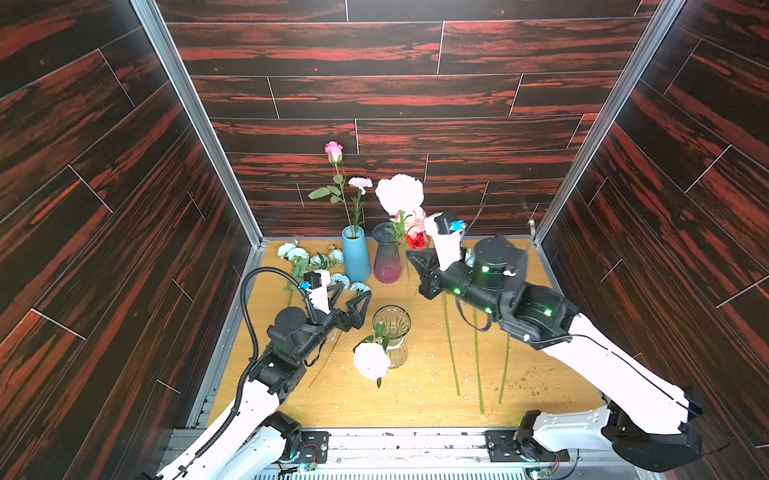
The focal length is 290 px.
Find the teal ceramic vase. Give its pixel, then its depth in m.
(357, 263), 1.004 m
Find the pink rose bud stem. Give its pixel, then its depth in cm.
(334, 149), 86.1 cm
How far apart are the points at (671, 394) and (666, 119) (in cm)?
66.5
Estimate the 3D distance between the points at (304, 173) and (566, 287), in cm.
102.5
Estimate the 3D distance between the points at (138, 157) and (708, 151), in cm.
121.7
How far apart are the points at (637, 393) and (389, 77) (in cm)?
84.4
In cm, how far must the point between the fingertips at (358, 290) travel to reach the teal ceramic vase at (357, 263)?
30.3
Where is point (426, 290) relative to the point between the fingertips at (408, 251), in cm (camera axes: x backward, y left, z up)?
7.3, -2.5, -7.1
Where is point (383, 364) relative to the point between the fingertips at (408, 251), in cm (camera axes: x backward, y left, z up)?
9.4, 5.0, -19.2
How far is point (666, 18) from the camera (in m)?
0.679
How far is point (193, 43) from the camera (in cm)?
73.7
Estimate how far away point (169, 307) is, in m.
0.767
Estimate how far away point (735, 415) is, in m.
0.563
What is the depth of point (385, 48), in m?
0.729
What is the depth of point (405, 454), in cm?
74.4
